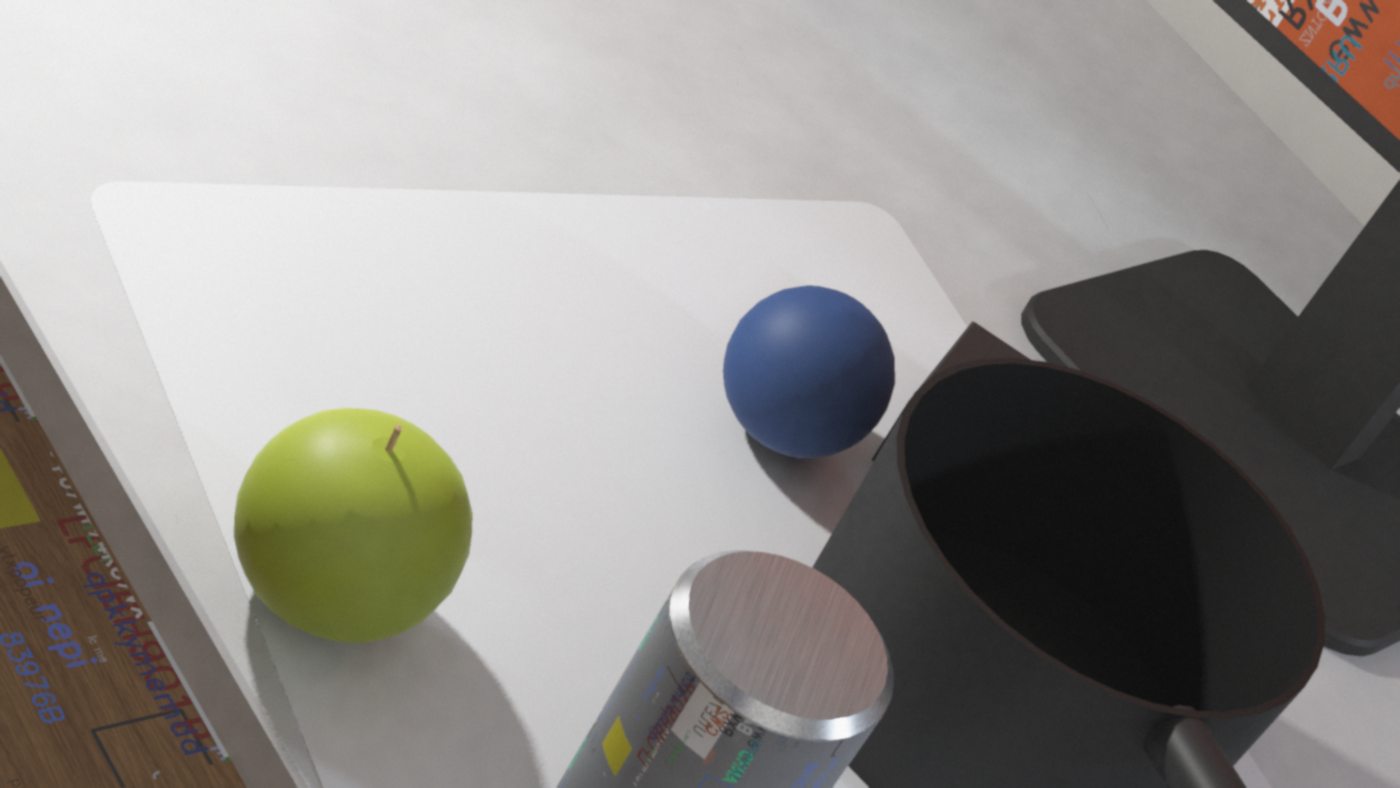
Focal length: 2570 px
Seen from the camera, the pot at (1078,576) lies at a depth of 1017 millimeters.
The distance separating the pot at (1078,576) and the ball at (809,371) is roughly 143 millimeters.
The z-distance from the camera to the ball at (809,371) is 971 millimeters.
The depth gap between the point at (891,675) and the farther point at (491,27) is 373 millimeters.
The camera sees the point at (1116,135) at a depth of 1318 millimeters.
